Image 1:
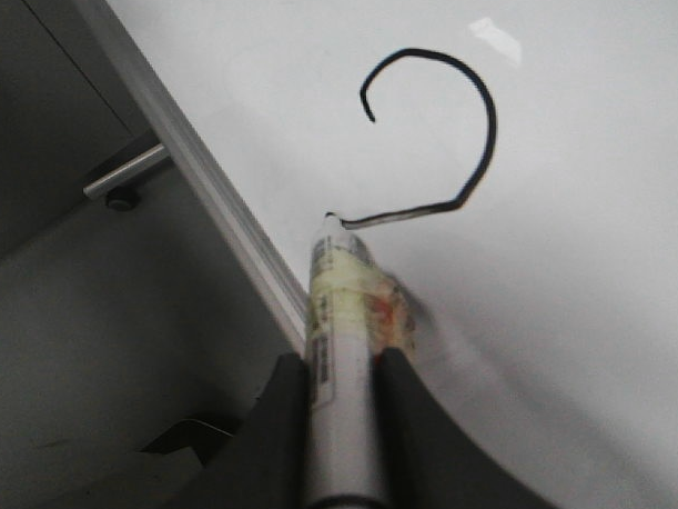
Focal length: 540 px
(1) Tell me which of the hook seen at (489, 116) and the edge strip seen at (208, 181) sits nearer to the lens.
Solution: hook
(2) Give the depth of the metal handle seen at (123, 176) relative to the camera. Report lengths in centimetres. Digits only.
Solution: 132.1
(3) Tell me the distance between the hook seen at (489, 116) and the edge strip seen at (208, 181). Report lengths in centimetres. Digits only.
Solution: 13.5
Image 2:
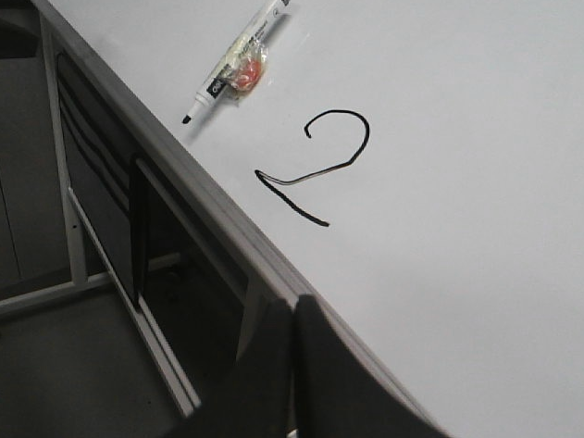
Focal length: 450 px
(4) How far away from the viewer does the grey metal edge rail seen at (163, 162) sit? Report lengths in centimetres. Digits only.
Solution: 39.3
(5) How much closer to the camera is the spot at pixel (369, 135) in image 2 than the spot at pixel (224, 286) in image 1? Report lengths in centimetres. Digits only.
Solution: 91.3
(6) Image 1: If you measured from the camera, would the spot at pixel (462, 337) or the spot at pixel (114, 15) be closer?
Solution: spot at pixel (462, 337)
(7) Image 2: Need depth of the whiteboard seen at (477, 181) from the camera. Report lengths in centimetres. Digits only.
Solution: 24.8
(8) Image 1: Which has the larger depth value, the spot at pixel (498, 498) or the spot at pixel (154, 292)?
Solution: spot at pixel (154, 292)
